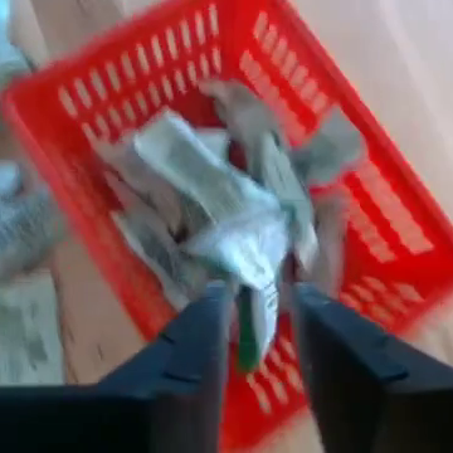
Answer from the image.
* **Hand cam up/down from the tool axis for the red basket at (244, 189):** up
* **approach-axis distance from the jaw tips to the red basket at (244, 189):** 0.058 metres
* **lateral move to align with the red basket at (244, 189):** 0.003 metres left
